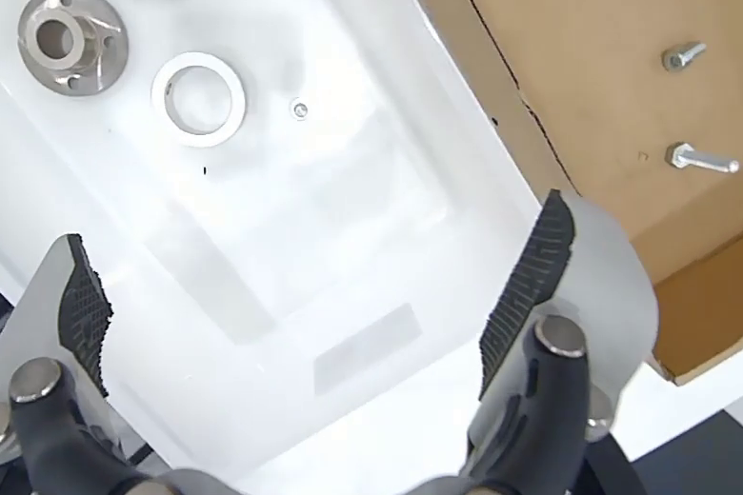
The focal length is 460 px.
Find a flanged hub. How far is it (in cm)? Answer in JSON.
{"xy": [70, 40], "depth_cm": 22.7}
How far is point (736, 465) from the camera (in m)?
0.676
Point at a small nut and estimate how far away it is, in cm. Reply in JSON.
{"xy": [301, 108], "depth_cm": 25.7}
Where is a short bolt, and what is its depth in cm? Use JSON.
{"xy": [683, 56], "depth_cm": 24.1}
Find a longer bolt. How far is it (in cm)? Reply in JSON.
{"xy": [702, 161], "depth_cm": 24.5}
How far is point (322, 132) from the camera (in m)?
0.262
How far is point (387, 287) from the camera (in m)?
0.291
